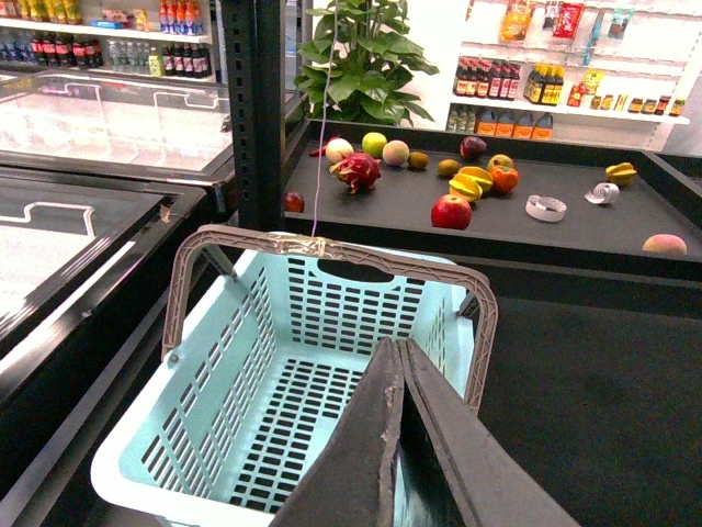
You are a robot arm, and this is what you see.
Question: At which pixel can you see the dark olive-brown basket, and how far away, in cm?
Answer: I can't tell, because I don't see any dark olive-brown basket.

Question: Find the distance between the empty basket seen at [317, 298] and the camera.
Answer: The camera depth at the empty basket seen at [317, 298] is 63.7cm.

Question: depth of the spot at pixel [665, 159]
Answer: Judging by eye, the spot at pixel [665, 159] is 152.0cm from the camera.

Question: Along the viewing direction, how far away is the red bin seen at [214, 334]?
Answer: There isn't a red bin in this view.

